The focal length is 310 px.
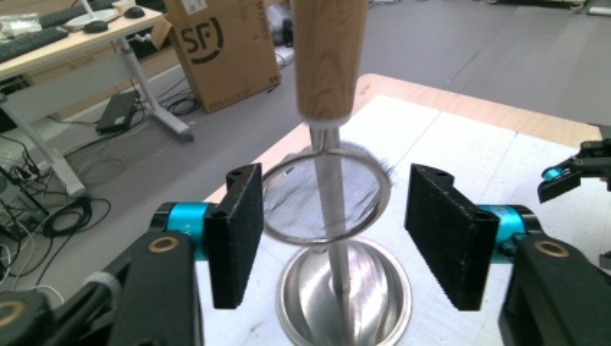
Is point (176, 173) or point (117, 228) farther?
point (176, 173)

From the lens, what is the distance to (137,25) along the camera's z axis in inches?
48.98

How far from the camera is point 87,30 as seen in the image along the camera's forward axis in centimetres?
119.7

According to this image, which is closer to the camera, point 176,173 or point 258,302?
point 258,302

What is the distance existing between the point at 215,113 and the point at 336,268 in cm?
172.2

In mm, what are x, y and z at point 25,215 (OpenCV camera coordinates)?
(-1165, 181, 1292)

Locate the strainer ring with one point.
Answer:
[323, 189]

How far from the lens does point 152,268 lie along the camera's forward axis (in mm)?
61

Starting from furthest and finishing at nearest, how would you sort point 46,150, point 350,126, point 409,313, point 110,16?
point 46,150, point 110,16, point 350,126, point 409,313

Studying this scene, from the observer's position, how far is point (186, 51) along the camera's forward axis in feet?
5.258

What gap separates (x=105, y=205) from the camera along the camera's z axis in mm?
1389

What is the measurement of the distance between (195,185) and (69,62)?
0.909 metres

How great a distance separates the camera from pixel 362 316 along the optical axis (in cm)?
32.1

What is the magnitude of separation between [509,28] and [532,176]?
2553 millimetres

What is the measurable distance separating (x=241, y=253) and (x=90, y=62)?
1.908 metres

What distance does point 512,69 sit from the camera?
190.1 centimetres

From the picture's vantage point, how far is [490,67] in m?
1.960

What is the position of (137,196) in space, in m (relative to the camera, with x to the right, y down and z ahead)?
(-0.757, 0.112, 1.411)
